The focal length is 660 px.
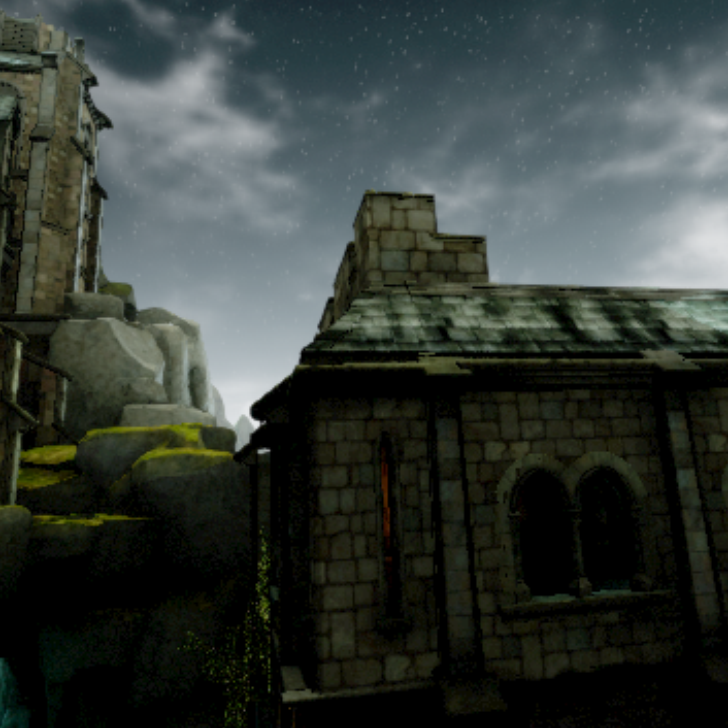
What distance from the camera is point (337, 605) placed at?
895 centimetres

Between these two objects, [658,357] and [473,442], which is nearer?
[473,442]

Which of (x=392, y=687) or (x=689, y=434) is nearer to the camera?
(x=392, y=687)

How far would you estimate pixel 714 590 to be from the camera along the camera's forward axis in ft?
31.3

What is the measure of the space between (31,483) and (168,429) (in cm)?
460

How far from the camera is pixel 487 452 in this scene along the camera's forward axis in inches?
378

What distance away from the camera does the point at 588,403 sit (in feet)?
33.0

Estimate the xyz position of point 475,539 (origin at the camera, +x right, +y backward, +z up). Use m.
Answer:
(1.60, -9.30, -2.45)

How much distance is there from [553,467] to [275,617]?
7.32 meters

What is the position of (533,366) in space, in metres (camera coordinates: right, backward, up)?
(2.57, -9.76, -0.03)

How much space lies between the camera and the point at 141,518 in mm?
21374

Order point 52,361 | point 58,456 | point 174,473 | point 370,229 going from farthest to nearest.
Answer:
point 52,361 > point 58,456 > point 174,473 > point 370,229

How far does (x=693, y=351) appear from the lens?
1070 centimetres

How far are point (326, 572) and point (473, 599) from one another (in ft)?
6.71

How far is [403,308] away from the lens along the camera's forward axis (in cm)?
1095

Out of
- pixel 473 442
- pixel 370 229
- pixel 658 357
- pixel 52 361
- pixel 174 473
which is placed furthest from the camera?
pixel 52 361

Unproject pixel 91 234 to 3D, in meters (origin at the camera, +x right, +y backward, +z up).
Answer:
(-15.18, -38.04, 7.38)

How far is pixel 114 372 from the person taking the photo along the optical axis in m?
30.4

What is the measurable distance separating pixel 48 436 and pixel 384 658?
2260 cm

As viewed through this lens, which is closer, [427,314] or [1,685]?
[427,314]

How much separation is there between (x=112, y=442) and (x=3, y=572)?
24.0ft

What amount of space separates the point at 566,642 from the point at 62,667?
1639 cm

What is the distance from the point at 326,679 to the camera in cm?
872
